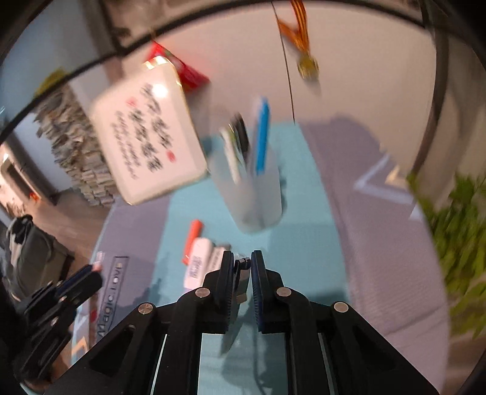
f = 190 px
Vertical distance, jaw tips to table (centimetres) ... 8.6
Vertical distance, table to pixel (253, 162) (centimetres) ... 7.8
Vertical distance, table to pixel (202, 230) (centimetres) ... 0.0
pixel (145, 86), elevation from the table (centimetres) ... 18.7
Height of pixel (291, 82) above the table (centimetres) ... 5.7
